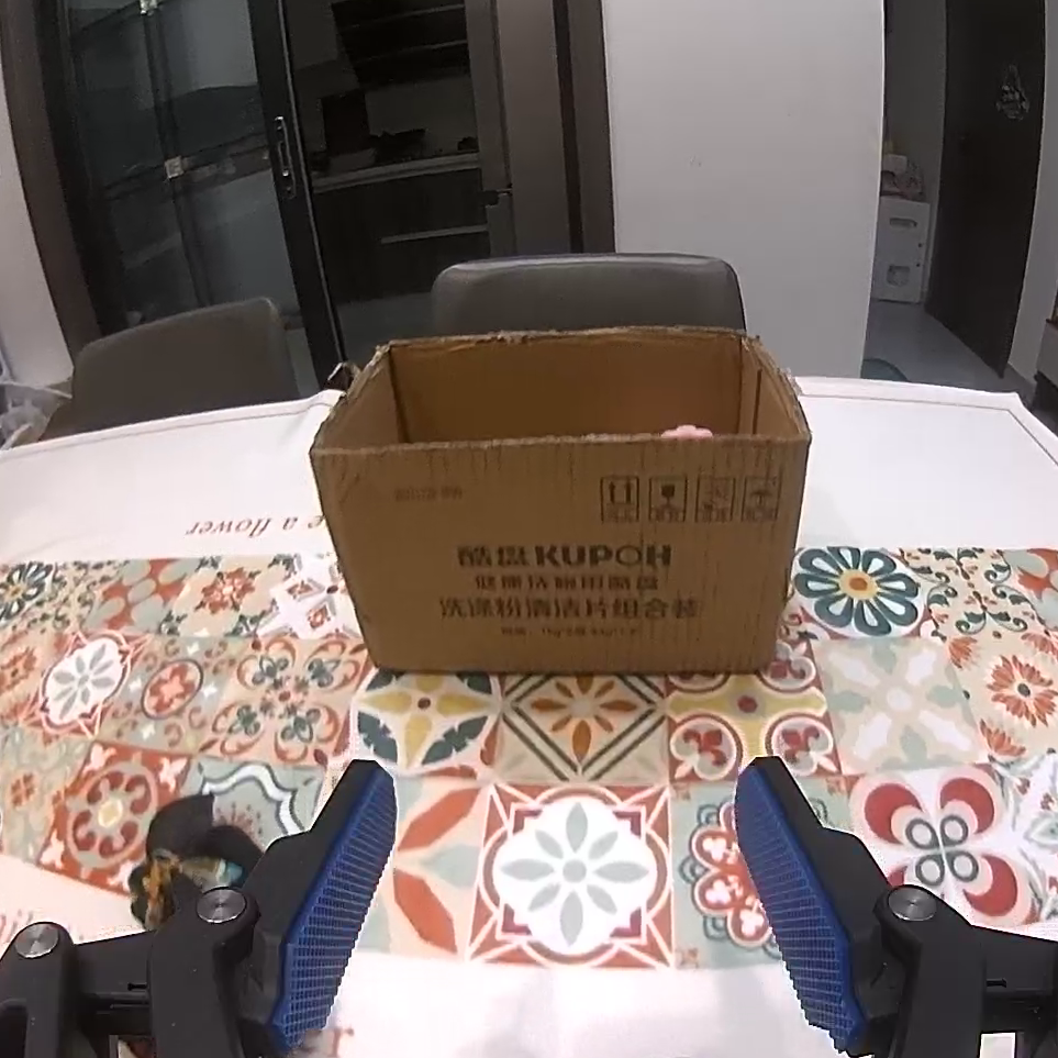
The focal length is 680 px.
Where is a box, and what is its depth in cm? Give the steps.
Location: (508, 502)
Edges: (321, 500), (801, 500)
Span in the image = 801 - 321 = 480 px
Actual span ~ 22.4 cm
Distance from the camera = focal length * actual span / span in the image = 680 * 22.4 / 480 = 31.7 cm
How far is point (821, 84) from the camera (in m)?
1.031
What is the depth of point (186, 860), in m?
0.241
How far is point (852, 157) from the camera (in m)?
1.129
